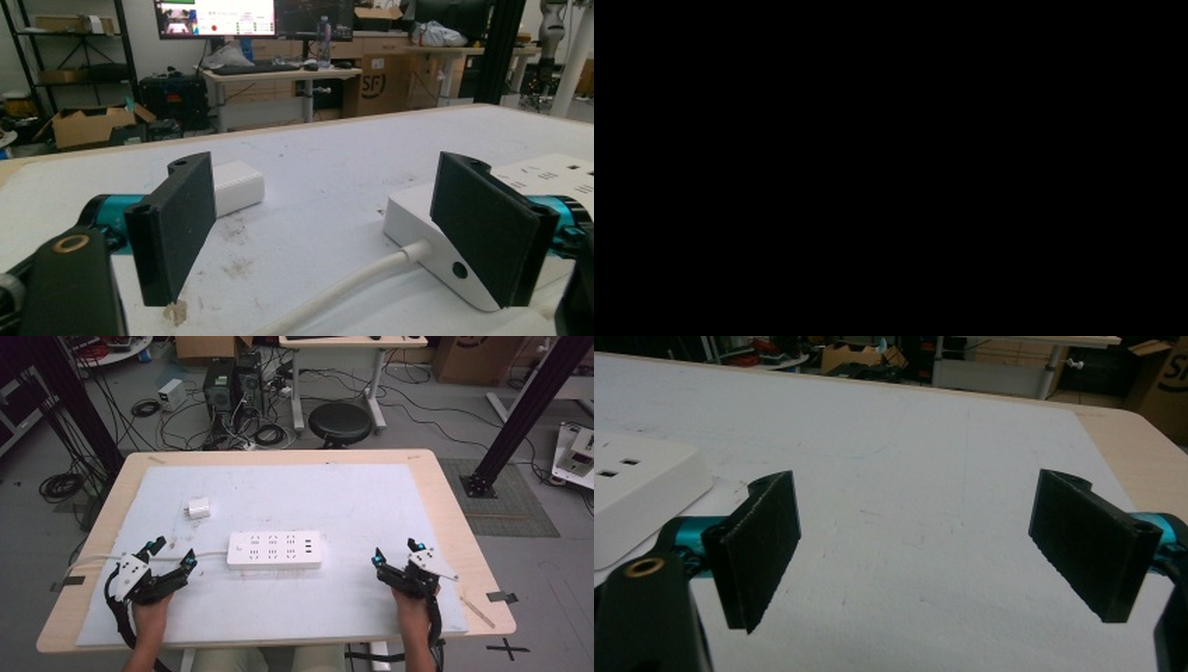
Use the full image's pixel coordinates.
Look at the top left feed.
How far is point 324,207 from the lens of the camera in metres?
0.258

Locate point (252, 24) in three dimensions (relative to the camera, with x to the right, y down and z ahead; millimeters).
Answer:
(-216, -698, 1473)

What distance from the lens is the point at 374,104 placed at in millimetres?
2755

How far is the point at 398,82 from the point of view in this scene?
109.00 inches

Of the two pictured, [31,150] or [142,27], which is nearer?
[31,150]

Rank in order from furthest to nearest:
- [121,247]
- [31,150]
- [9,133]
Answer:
[9,133] → [31,150] → [121,247]

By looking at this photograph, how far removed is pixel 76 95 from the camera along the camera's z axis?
8.212 ft

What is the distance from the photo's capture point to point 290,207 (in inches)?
10.14

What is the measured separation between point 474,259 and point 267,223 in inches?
6.65

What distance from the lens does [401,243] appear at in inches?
8.08

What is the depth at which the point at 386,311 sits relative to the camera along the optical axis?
160mm

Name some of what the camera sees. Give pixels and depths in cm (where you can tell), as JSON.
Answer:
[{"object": "cable", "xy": [344, 287]}, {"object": "white block", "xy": [237, 187], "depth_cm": 24.4}]

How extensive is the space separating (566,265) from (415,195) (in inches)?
3.61

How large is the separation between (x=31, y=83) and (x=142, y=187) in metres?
2.867

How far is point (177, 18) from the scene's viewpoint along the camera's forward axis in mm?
1347

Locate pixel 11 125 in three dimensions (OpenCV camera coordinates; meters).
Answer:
(-2.038, -0.306, 2.157)

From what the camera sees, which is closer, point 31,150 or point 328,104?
point 31,150

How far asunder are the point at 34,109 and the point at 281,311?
3054mm
